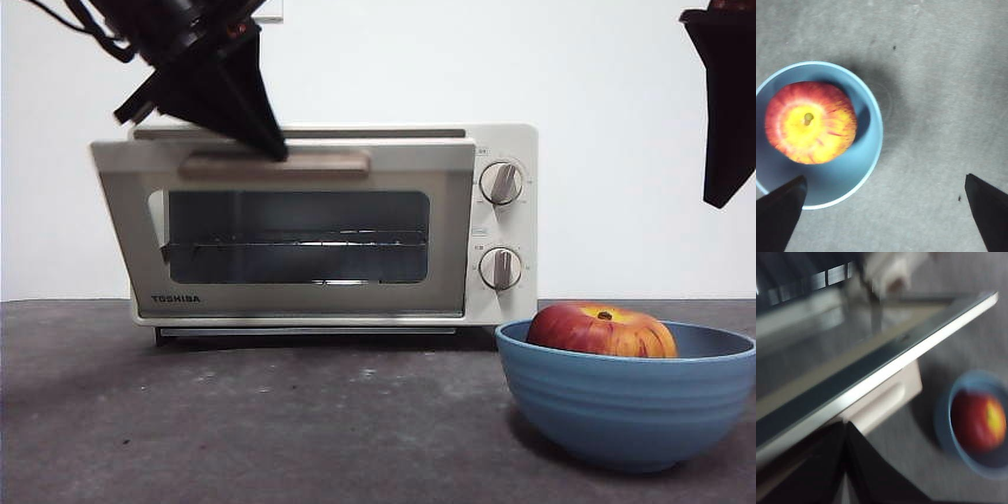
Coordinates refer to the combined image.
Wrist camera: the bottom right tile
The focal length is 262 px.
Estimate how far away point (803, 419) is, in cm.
10.6
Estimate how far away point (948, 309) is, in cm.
16.8
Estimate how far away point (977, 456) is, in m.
0.32
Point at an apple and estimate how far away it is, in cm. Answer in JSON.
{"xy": [980, 419], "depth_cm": 30.2}
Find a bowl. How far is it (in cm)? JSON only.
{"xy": [945, 429], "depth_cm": 31.6}
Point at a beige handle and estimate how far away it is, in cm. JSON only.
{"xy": [886, 399], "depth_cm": 15.0}
